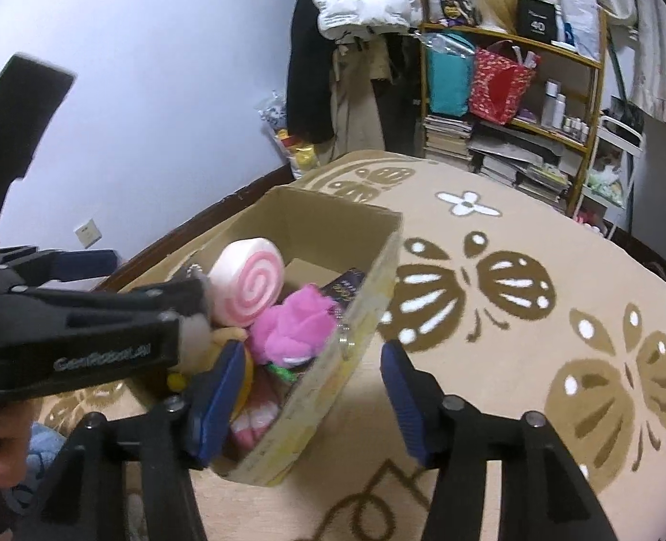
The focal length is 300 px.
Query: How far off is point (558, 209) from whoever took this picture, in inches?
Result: Its depth is about 36.0 inches.
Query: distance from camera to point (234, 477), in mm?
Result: Roughly 123 millimeters from the viewpoint.
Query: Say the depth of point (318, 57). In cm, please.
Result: About 88.2 centimeters from the camera.
